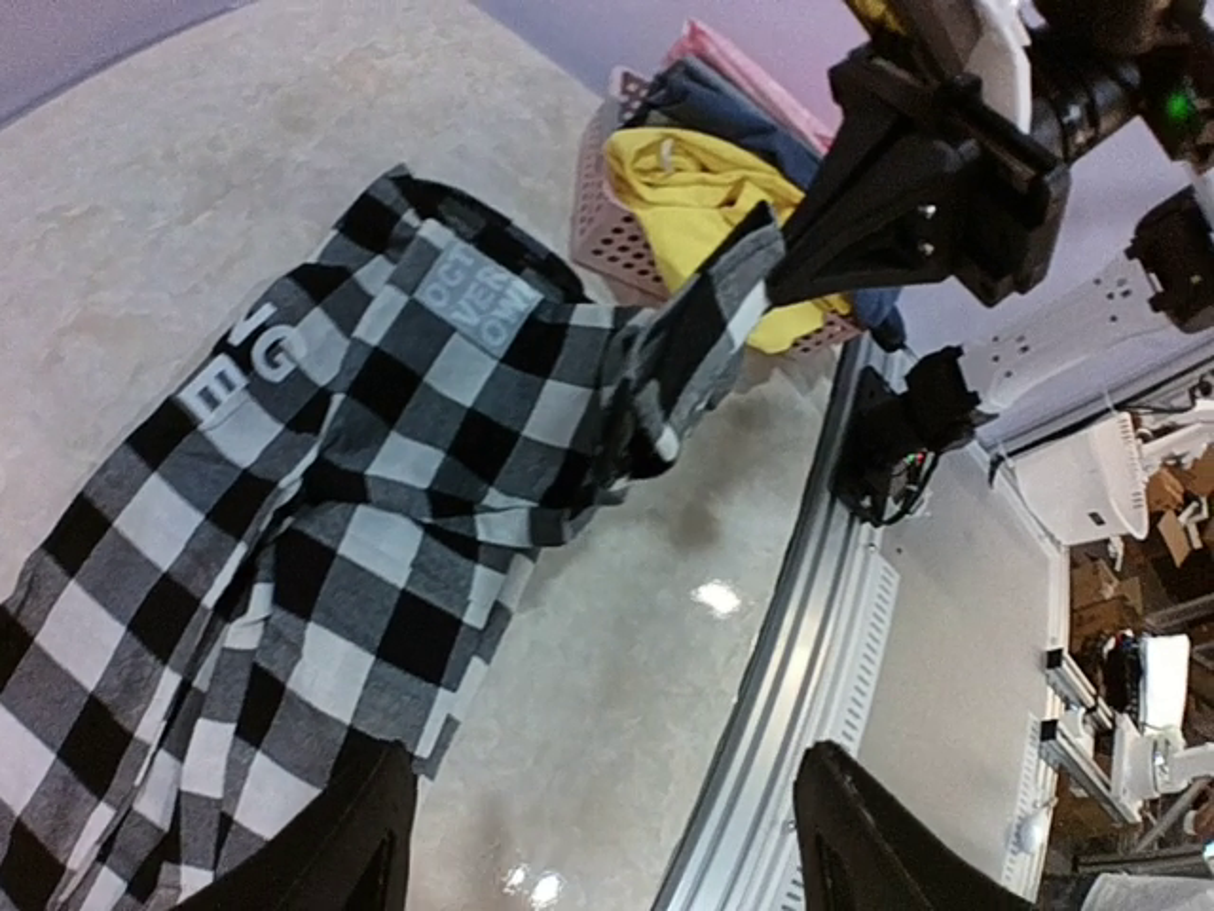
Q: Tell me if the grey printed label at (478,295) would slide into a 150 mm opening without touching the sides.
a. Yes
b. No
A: a.
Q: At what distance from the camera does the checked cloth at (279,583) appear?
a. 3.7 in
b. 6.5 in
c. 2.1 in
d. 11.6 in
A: d.
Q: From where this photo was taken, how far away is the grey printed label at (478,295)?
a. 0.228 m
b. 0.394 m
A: b.
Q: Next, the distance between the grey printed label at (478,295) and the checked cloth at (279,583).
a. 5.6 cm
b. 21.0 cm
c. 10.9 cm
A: b.
